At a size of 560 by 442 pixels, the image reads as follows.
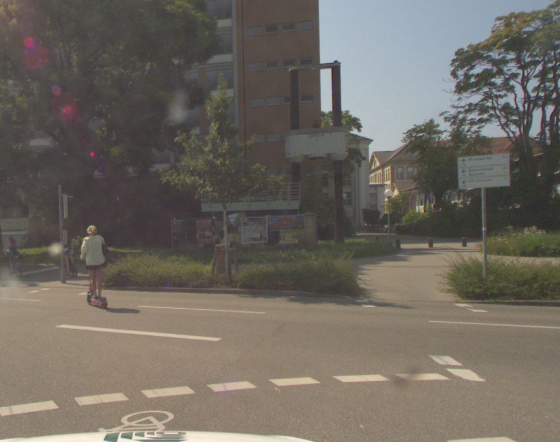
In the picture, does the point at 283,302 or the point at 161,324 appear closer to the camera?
the point at 161,324

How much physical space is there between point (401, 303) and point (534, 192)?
3405 cm

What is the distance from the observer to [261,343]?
757 cm

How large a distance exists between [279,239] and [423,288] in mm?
11015

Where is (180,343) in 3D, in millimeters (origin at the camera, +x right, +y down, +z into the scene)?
(-1487, 1781, 7265)

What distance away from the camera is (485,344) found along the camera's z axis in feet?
26.4

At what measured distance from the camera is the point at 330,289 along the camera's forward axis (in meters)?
14.0

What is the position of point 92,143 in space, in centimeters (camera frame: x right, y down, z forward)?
(-1035, -427, 2625)

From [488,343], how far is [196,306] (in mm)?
5701

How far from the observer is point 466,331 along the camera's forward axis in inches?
358

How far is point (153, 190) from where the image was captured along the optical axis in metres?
26.6

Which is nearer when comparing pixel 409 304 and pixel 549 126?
pixel 409 304

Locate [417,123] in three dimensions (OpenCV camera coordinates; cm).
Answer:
(1155, -869, 5166)

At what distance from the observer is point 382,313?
36.0 feet

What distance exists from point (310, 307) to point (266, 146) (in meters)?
42.3

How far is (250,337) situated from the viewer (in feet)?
26.2

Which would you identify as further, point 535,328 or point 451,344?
point 535,328

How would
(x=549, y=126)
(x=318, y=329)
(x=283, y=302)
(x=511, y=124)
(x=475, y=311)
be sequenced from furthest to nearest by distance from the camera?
1. (x=511, y=124)
2. (x=549, y=126)
3. (x=283, y=302)
4. (x=475, y=311)
5. (x=318, y=329)

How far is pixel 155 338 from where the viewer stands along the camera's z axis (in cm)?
749

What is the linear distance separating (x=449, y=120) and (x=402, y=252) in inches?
786

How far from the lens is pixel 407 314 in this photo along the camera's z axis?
10891mm

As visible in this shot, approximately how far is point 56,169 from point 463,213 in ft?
112

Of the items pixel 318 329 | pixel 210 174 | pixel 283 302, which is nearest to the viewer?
pixel 318 329
